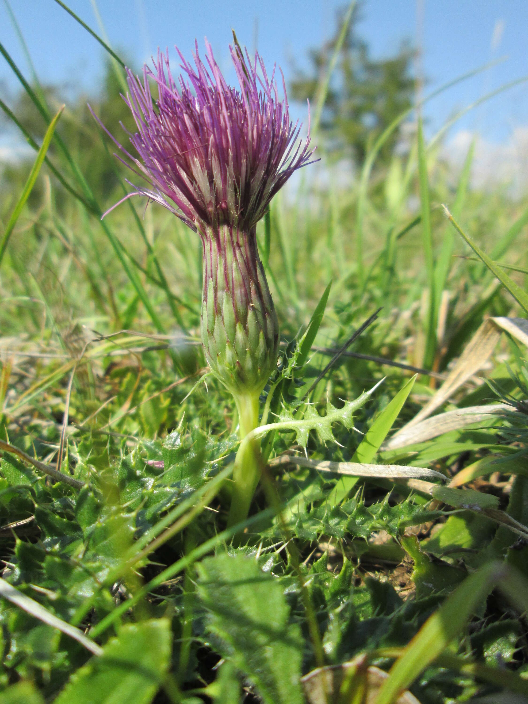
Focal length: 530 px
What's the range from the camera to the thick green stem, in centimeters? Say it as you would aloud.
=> Eight centimetres.
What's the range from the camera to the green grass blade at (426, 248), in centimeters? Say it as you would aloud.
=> Eleven centimetres.
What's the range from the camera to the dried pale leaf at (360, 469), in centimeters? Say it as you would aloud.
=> Eight centimetres.
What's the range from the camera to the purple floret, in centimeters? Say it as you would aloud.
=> Seven centimetres.
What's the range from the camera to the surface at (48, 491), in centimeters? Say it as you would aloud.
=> Eight centimetres.
